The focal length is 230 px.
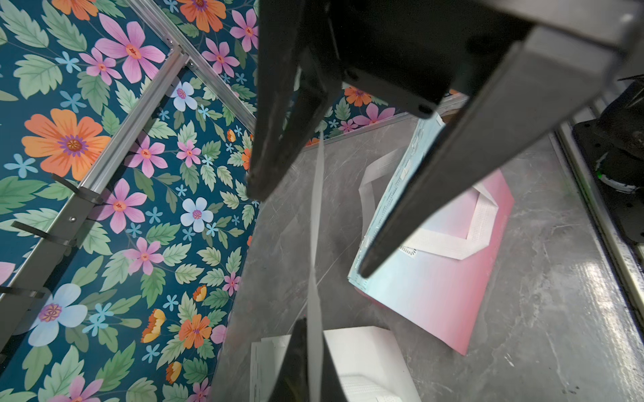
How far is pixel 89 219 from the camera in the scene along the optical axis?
42.6cm

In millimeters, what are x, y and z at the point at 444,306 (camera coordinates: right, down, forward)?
(164, 119, 276)

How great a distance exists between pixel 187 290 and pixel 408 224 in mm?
625

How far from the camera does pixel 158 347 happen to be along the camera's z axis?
19.49 inches

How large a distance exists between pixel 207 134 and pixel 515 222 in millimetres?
748

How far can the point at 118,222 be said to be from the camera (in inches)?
18.28

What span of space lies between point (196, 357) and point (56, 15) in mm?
733

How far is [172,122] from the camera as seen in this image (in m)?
0.584

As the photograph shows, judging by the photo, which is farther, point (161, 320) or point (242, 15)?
point (242, 15)

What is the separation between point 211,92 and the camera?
2.275 feet

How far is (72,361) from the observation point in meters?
0.385

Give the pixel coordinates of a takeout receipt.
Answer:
(316, 209)

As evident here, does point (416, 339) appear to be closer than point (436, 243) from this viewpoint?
No

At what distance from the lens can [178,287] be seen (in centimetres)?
54.7

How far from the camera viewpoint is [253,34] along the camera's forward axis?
1.872ft

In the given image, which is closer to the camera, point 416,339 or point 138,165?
point 416,339

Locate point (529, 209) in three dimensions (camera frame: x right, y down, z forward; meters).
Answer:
(0.373, 0.010, 0.382)

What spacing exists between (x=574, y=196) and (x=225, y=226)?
754 millimetres
